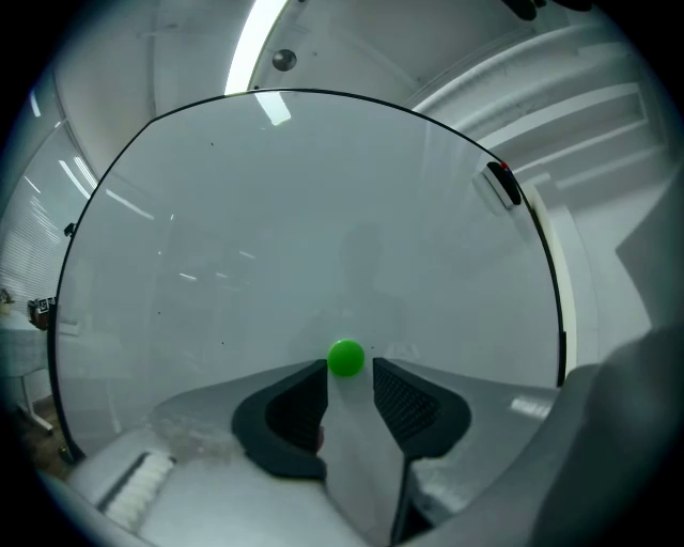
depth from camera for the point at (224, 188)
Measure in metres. Roughly 0.147 m
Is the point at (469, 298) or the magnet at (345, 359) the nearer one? The magnet at (345, 359)
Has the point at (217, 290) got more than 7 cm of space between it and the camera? Yes
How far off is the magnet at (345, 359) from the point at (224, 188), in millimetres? Roughly 218 mm
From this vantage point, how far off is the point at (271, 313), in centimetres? Roughly 12.4 cm
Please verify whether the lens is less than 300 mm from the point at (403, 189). Yes
